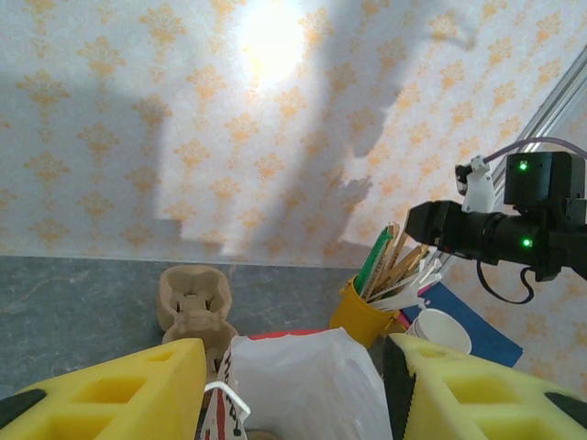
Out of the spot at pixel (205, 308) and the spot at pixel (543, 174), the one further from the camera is the spot at pixel (205, 308).
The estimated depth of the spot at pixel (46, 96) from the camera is 49.9 cm.
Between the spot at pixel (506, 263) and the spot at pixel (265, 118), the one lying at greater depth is the spot at pixel (506, 263).
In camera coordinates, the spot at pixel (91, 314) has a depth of 56.2 cm.
